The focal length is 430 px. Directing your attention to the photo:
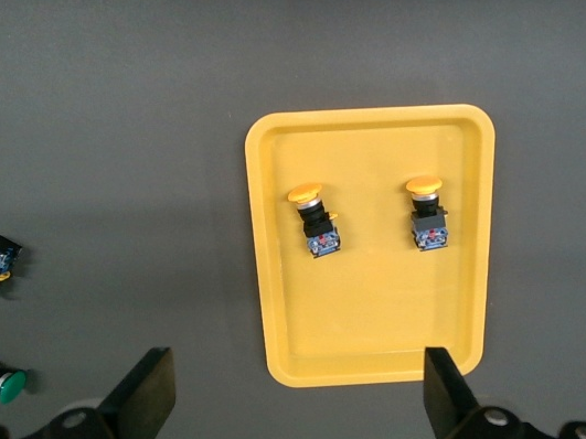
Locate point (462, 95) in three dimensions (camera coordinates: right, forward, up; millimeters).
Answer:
(188, 458, 137)

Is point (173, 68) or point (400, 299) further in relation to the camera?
point (400, 299)

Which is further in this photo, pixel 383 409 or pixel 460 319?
pixel 383 409

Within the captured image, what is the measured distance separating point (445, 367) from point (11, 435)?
2.277 ft

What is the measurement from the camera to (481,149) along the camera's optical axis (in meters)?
0.446

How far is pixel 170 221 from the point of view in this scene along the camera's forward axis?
0.515 meters

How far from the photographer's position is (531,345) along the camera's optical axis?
21.29 inches

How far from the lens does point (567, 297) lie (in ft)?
1.703

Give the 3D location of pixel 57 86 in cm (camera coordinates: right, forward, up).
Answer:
(-25.7, 47.8, 14.6)

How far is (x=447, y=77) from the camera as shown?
1.488 ft

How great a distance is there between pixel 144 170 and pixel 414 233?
12.60 inches

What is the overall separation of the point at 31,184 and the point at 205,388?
33.3cm

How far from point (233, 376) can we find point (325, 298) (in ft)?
0.546

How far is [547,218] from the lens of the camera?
1.615ft

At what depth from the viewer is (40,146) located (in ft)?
1.632

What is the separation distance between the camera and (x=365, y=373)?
0.535 metres

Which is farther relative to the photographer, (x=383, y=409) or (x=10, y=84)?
(x=383, y=409)

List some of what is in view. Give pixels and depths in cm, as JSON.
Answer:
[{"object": "tray", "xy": [371, 325], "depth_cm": 54.0}]
